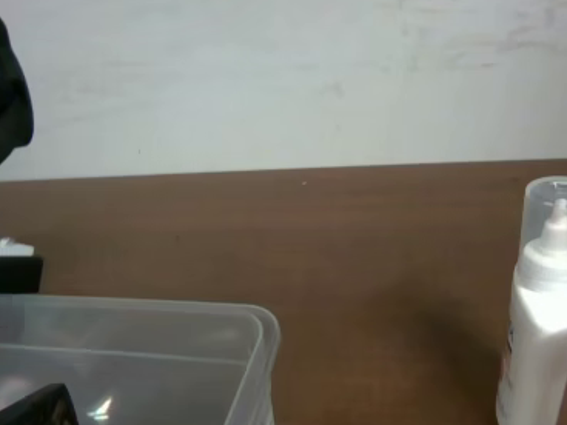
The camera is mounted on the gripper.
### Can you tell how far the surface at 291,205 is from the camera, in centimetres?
55.5 centimetres.

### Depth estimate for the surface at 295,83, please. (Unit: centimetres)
59.4 centimetres.

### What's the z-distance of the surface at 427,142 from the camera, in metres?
0.598 metres.

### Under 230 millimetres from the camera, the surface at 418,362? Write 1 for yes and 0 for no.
0

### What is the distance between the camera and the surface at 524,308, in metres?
0.219 metres.

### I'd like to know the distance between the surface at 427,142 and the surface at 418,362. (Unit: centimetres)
34.2 centimetres.

